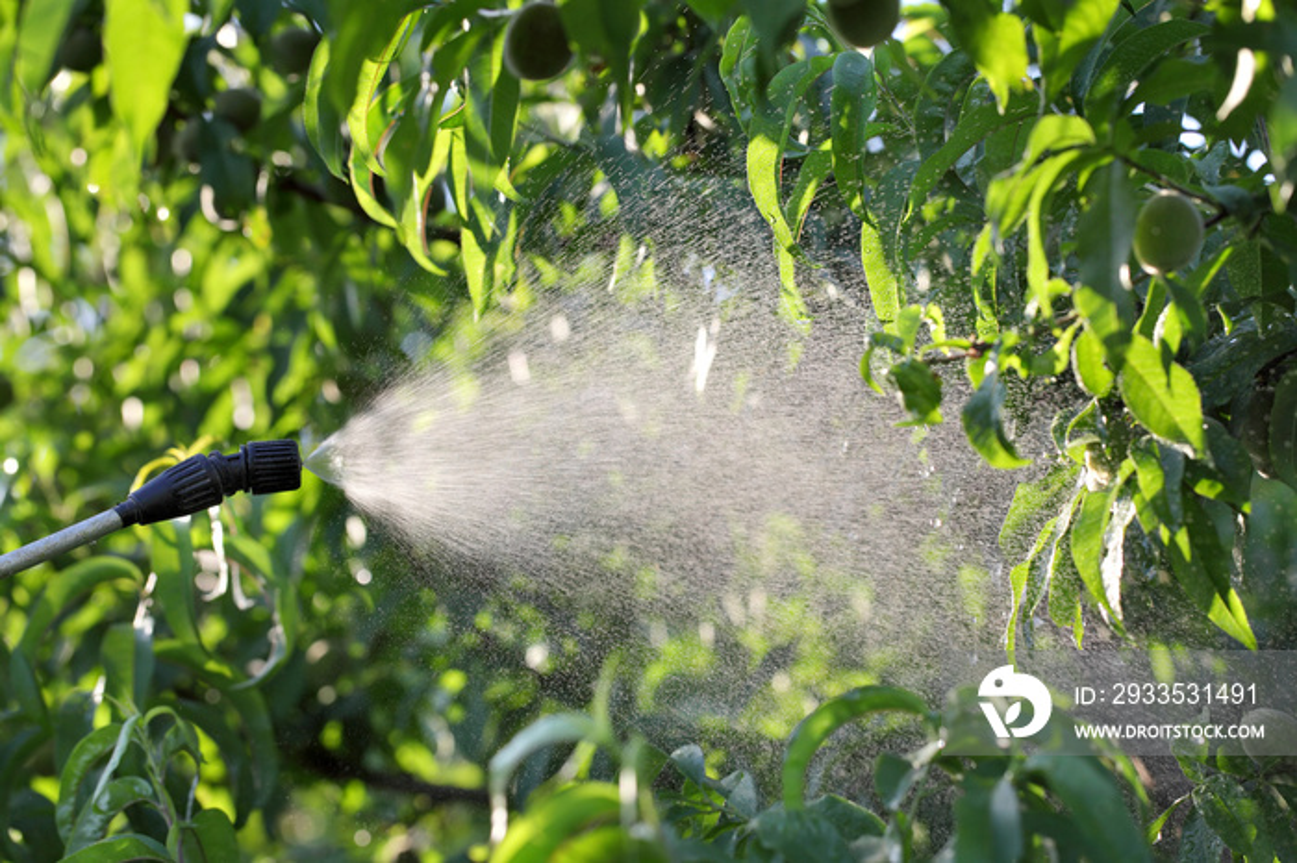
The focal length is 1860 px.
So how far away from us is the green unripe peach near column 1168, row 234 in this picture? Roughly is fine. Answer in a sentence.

I'd say 33 inches.

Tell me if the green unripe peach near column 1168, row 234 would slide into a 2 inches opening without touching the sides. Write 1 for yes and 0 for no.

1

